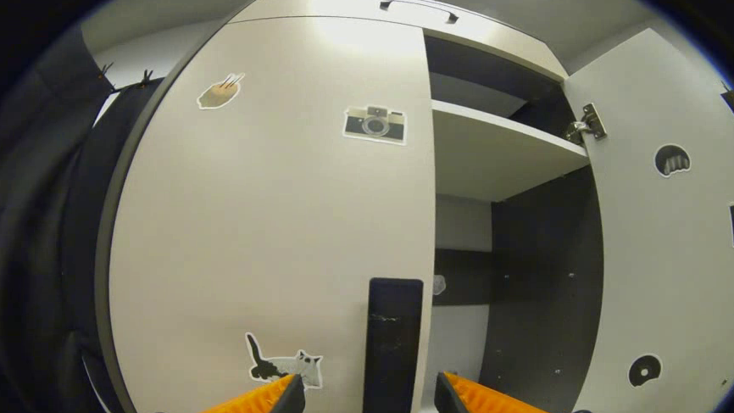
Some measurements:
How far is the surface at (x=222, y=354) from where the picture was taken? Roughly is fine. 14 cm
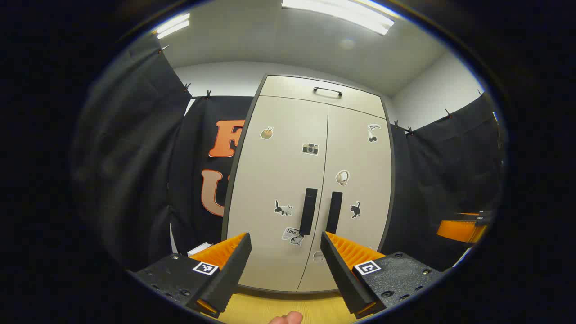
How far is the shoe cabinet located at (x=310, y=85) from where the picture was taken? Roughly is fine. 50 cm
